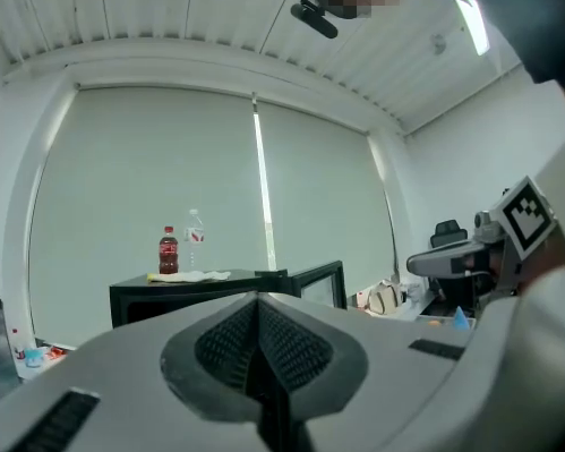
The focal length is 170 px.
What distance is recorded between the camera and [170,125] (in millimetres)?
1046

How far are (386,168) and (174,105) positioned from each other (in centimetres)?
276.4

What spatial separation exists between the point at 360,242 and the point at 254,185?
4.273 feet

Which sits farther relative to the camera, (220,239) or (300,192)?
(300,192)

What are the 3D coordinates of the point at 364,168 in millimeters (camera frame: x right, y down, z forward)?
(1118, -753, 2154)

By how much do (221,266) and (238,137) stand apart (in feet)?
3.537

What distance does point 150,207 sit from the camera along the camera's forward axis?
0.919 metres

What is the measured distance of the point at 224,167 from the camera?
4.016 feet

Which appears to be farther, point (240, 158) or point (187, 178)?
point (240, 158)

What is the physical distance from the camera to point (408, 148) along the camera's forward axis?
2.786 meters

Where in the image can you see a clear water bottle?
(194, 237)

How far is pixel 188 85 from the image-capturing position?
44.35 inches

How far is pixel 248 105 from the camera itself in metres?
1.443

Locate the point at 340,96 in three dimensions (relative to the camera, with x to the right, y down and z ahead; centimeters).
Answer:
(80.1, -163.1, 182.1)

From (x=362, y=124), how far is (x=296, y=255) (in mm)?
2265

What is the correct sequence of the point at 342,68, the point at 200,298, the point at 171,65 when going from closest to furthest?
1. the point at 200,298
2. the point at 171,65
3. the point at 342,68

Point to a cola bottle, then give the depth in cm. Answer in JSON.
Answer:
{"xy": [167, 252], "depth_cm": 47.1}

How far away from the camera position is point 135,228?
2.809 ft

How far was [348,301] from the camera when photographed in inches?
65.18
